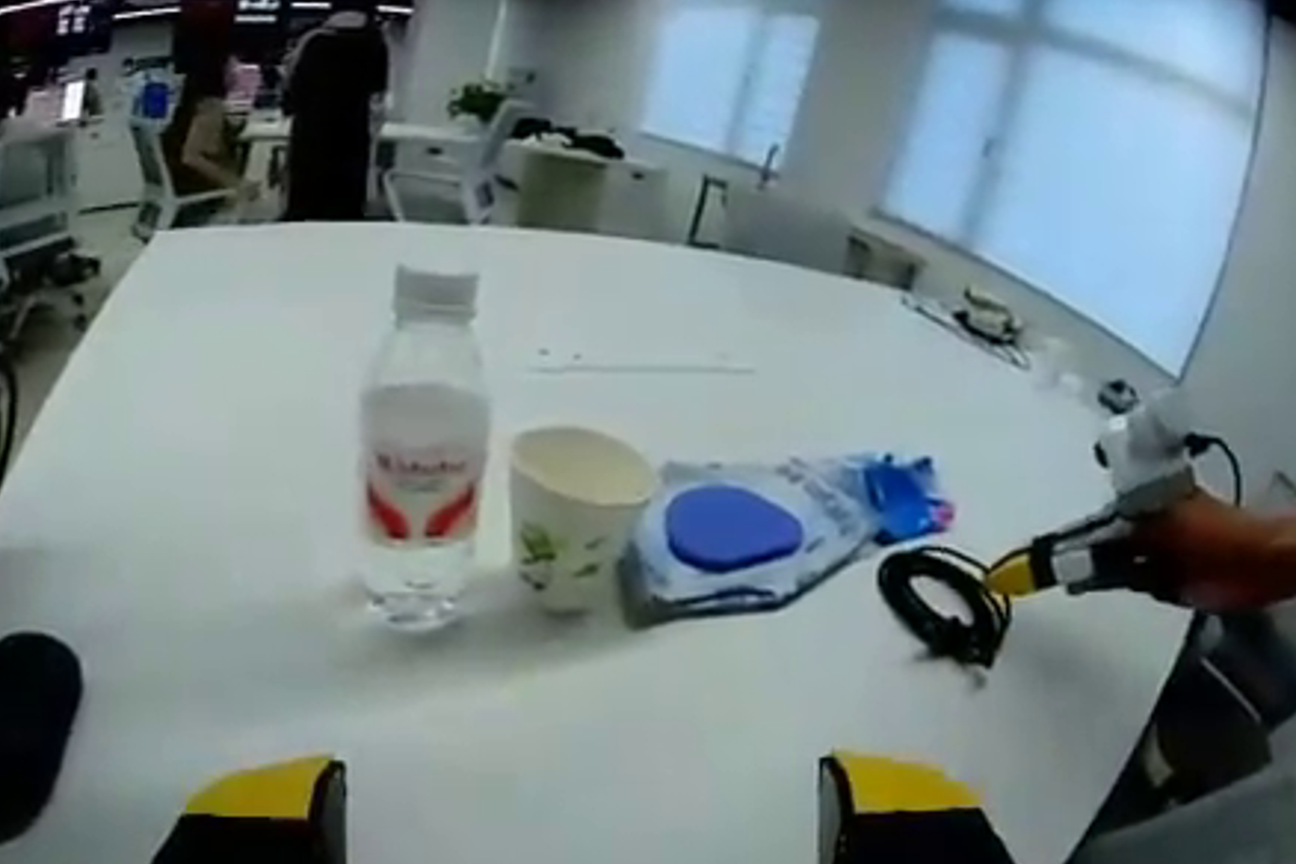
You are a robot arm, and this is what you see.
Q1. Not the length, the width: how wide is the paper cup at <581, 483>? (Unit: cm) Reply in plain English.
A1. 5.8 cm, roughly.

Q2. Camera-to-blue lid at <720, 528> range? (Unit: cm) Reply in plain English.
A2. Approximately 40.0 cm.

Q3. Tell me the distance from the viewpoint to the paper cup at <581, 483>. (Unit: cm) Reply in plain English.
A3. It's about 30.9 cm away.

